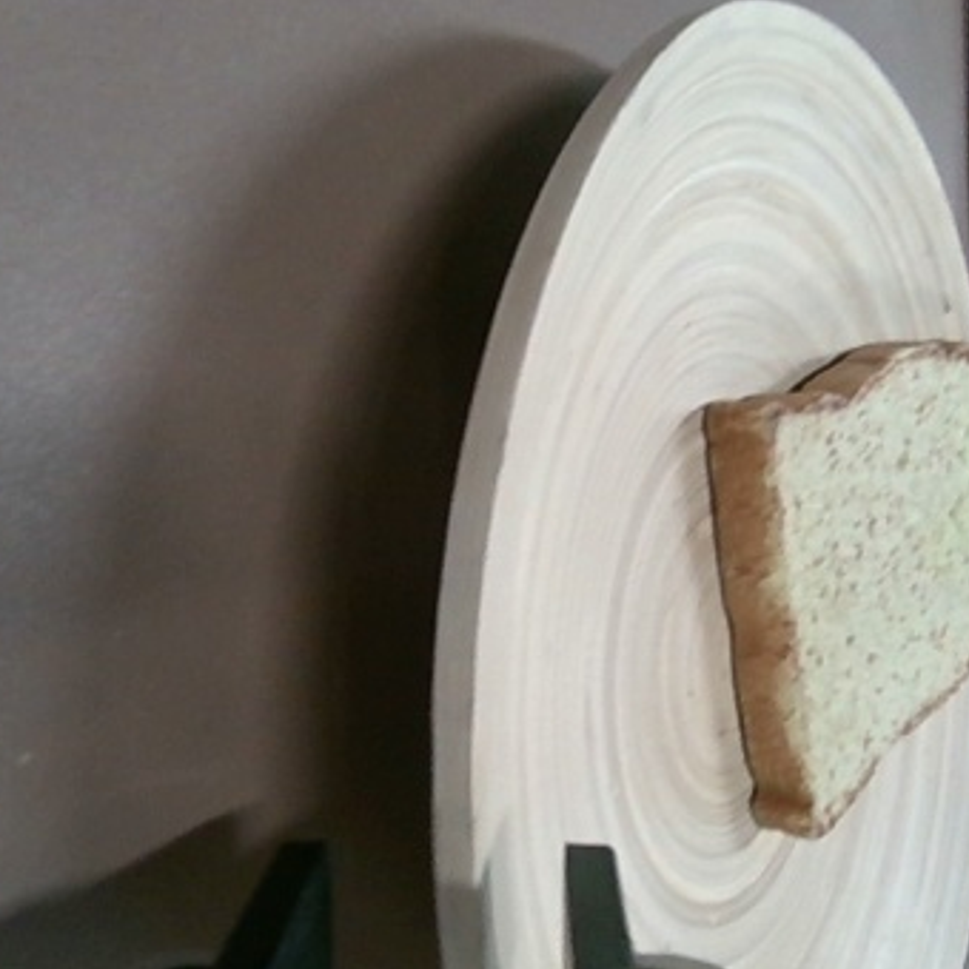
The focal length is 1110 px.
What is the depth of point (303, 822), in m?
0.19
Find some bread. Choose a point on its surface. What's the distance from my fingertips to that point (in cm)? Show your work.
Where the fingertips would meet: pixel (444, 948), depth ≈ 16.4 cm
Bread: pixel (867, 488), depth ≈ 29.8 cm
Ahead = object depth − fingertip depth = 29.8 − 16.4 = 13.4 cm
Right of the fingertips ≈ 10.6 cm
Down from the fingertips ≈ -7.4 cm
Straight-line distance = √(ahead² + right² + down²) = √(13.4² + 10.6² + (-7.4)²) = 18.6 cm
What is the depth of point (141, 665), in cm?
16.2
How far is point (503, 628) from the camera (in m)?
0.17
